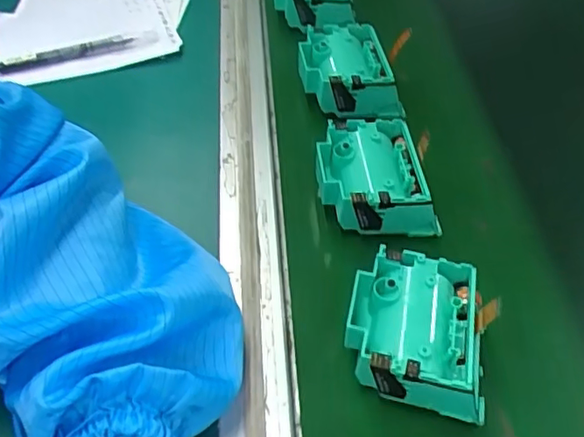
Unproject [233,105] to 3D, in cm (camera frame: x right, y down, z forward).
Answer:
(-4.8, -9.2, 47.4)

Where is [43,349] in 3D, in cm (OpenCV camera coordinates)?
(-11.3, 5.9, 26.4)

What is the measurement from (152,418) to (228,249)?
0.477ft

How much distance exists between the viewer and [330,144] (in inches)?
15.35

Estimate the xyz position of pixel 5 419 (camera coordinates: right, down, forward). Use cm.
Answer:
(-14.7, 10.3, 29.8)

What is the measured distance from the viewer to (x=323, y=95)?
459mm

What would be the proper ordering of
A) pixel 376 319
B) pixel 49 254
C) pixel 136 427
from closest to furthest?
pixel 136 427, pixel 49 254, pixel 376 319

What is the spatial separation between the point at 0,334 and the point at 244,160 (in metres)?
0.220

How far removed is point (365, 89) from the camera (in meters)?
0.446

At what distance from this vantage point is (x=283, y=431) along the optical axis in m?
0.295

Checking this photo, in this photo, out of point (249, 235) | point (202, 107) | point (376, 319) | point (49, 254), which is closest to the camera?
point (49, 254)

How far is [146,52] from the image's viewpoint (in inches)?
20.27

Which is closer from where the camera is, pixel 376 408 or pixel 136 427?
pixel 136 427

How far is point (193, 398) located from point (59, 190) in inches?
4.79

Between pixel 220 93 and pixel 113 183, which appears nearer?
pixel 113 183

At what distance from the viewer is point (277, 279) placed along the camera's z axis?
357 millimetres

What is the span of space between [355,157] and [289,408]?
0.166 meters

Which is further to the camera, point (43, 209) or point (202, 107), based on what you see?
point (202, 107)

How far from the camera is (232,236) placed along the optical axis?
0.384m

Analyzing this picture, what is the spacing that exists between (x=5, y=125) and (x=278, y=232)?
0.178 meters

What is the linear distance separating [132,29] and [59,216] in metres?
0.313

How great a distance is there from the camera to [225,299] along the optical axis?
0.302m

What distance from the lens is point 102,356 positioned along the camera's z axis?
0.245 meters
